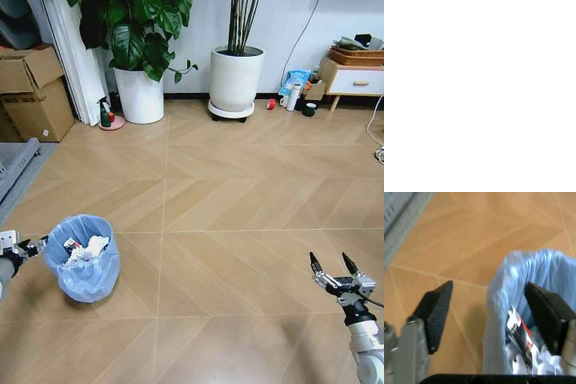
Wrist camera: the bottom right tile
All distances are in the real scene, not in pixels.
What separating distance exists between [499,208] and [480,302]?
1.531 feet

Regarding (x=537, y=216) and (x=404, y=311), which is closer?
(x=404, y=311)

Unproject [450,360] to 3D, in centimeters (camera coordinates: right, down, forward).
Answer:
(-8.3, 15.1, 35.8)

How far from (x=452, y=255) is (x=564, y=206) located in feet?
2.280

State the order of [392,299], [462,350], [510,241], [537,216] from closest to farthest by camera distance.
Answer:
1. [462,350]
2. [392,299]
3. [510,241]
4. [537,216]

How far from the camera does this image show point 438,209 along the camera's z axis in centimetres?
67.1

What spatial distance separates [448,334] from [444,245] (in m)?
0.308

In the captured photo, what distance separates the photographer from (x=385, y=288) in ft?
1.420

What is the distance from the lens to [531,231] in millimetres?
634

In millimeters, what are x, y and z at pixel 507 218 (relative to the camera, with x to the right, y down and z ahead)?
(144, -273, 674)

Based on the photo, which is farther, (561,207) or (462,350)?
(561,207)

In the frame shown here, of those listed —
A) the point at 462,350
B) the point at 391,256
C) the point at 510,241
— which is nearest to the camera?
the point at 462,350

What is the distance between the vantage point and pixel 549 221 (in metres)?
0.678

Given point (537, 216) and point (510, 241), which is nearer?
point (510, 241)

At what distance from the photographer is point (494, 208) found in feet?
2.321

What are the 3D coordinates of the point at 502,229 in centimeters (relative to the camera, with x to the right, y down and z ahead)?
(11.1, -21.5, 63.3)

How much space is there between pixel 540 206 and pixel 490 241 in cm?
38.8

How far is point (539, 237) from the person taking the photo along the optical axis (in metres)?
0.616

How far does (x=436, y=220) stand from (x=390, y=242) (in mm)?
218

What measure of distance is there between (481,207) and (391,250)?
0.464 metres

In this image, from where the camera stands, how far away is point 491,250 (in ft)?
1.846

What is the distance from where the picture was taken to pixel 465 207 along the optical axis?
69.2cm

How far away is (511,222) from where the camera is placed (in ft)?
2.172
